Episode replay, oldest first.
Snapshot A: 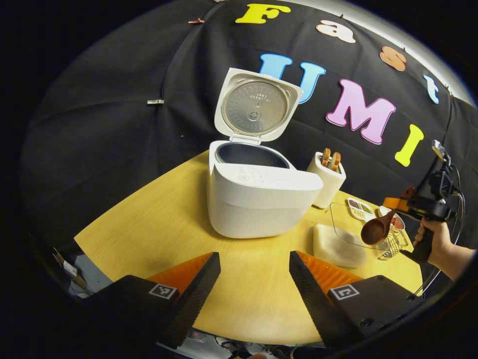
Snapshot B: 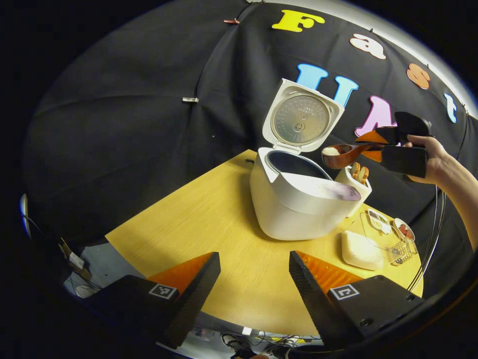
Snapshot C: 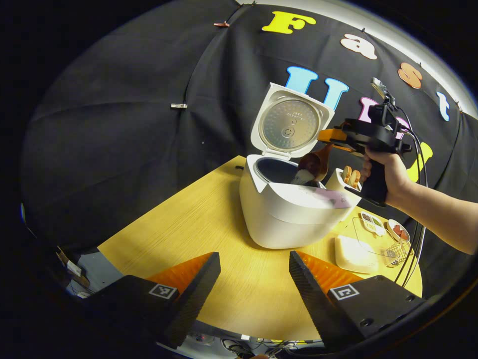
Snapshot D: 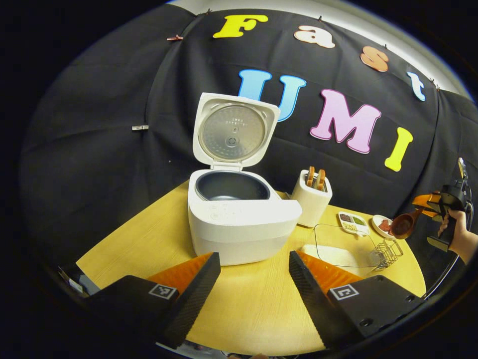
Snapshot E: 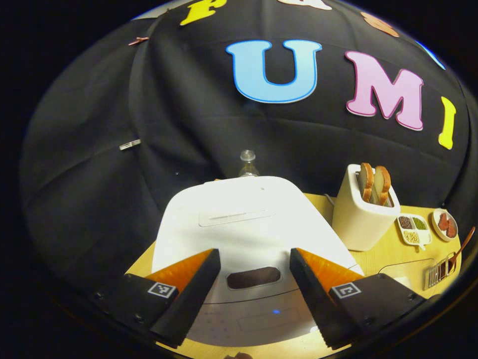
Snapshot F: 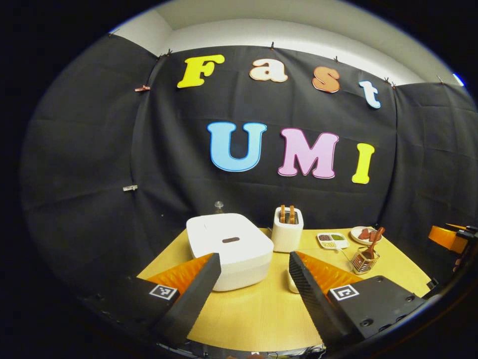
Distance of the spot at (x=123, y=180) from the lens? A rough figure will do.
Along the camera's viewing axis, the spot at (x=123, y=180) is 30 inches out.
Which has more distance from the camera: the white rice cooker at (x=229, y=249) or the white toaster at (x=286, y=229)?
Between the white toaster at (x=286, y=229) and the white rice cooker at (x=229, y=249), the more distant from the lens is the white toaster.
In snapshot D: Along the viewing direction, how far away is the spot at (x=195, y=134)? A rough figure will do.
From the look of it, the spot at (x=195, y=134) is 17 inches from the camera.
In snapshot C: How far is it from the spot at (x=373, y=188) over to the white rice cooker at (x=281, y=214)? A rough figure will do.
From the spot at (x=373, y=188) to the white rice cooker at (x=281, y=214) it is 7 inches.
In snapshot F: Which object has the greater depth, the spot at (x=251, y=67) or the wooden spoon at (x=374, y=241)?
Comparing the wooden spoon at (x=374, y=241) and the spot at (x=251, y=67), the more distant object is the spot at (x=251, y=67).
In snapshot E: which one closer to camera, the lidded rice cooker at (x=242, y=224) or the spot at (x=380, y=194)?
Checking the lidded rice cooker at (x=242, y=224) against the spot at (x=380, y=194), the one with less depth is the lidded rice cooker at (x=242, y=224).
